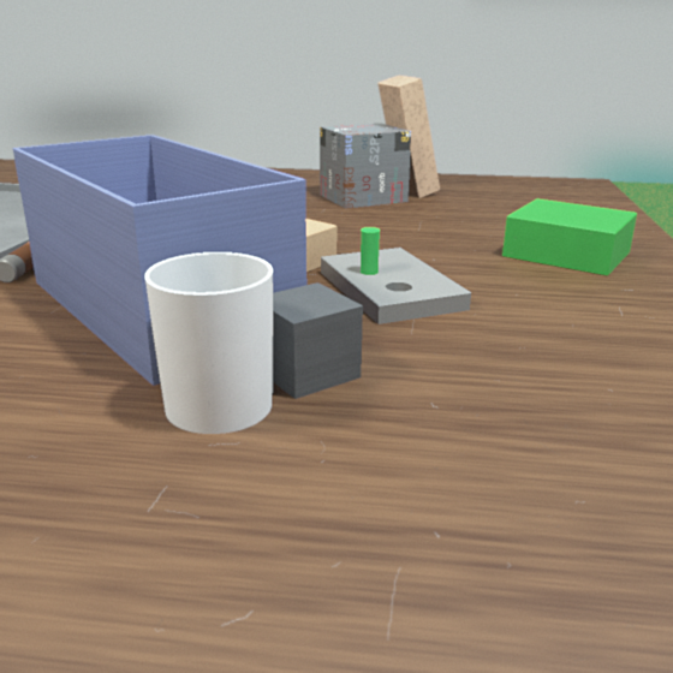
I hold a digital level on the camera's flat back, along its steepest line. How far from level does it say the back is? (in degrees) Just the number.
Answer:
66
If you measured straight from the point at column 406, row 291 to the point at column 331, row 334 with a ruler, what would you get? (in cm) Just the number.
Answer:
11.2
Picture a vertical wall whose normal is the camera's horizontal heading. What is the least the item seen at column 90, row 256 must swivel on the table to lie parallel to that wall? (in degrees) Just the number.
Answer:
52
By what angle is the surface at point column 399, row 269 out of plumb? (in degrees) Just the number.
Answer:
90
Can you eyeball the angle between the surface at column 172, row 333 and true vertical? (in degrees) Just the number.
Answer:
2
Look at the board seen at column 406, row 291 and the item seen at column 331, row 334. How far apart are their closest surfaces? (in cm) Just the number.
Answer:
4.9
